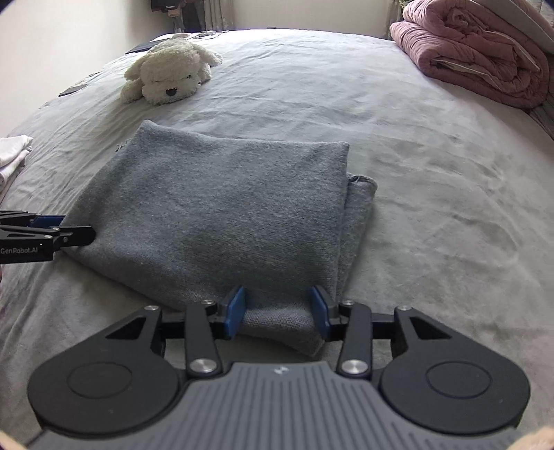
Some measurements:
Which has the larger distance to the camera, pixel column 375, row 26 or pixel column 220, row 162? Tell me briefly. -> Looks like pixel column 375, row 26.
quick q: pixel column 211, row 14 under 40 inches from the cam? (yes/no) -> no
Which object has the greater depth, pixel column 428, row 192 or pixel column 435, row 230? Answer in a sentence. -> The more distant is pixel column 428, row 192.
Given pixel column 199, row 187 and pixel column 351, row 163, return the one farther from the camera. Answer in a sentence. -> I think pixel column 351, row 163.
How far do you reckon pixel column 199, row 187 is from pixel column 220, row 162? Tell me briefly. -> About 1.5 inches.
